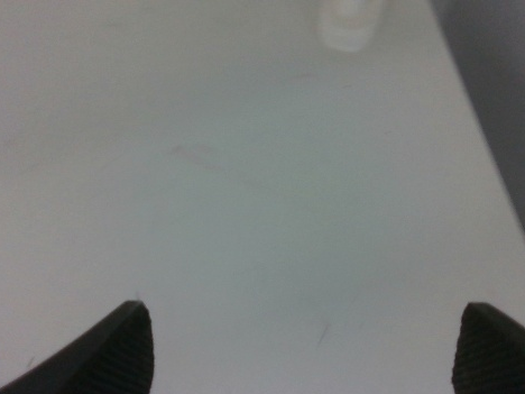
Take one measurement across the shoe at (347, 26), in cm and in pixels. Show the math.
Physical size ~ 5.2 cm
Edges: (318, 26), (378, 26)
Size in pixels = 378 - 318 = 60 px
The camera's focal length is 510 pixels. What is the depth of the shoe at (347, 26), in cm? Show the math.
Depth = focal length * physical size / size in pixels = 510 * 5.2 / 60 = 44.2 cm
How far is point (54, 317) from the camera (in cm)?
38.5
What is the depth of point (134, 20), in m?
0.457
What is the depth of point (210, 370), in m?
0.365
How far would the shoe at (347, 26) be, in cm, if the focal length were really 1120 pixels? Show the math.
Depth = focal length * physical size / size in pixels = 1120 * 5.2 / 60 = 97.1 cm
